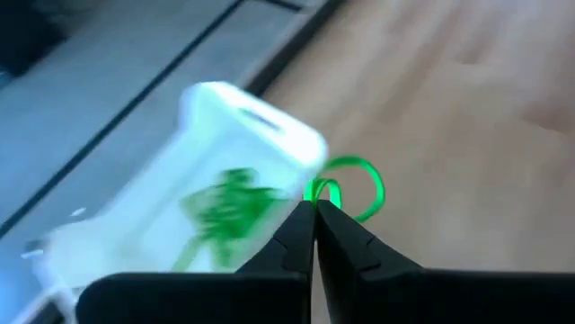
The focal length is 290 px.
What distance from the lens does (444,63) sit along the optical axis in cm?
31.6

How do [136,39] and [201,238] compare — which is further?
[136,39]

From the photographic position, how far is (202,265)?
0.266 m

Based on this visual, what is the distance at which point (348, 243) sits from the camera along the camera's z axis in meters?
0.071

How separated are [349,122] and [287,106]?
7.4cm

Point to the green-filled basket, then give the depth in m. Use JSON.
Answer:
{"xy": [234, 171], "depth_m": 0.301}

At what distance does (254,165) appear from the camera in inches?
11.83

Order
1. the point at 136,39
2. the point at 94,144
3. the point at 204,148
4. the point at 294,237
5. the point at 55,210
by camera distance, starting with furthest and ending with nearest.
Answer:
the point at 136,39, the point at 94,144, the point at 55,210, the point at 204,148, the point at 294,237

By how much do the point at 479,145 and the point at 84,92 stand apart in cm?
215.7

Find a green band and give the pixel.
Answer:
(346, 188)

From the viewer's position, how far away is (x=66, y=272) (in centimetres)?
21.4

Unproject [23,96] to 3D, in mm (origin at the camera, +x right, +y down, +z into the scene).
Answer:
(-1761, -449, 1909)

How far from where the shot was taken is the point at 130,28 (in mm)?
2021

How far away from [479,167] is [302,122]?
0.174 metres

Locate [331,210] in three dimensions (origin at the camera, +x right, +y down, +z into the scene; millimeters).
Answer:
(14, 15, 95)

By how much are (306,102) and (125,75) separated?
1865 mm

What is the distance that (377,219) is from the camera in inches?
10.10

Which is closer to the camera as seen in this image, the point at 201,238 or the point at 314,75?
the point at 201,238

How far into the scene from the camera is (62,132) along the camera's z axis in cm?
167.7
